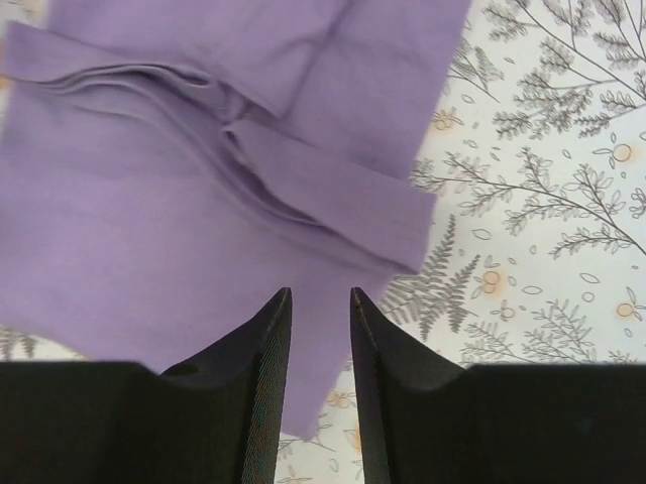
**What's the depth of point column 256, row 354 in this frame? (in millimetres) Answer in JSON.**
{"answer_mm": 85}

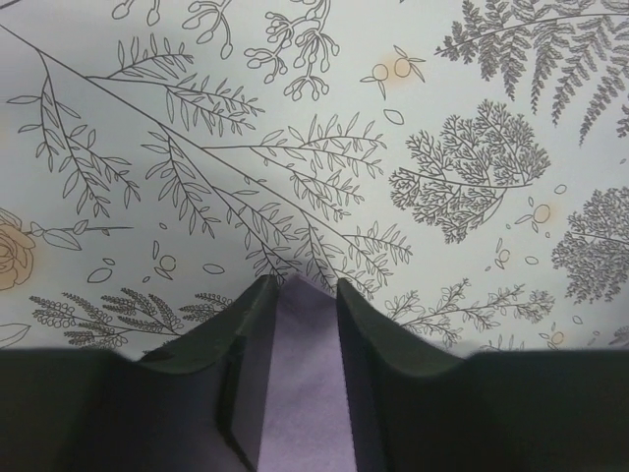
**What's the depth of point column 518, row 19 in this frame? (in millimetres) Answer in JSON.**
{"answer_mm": 147}

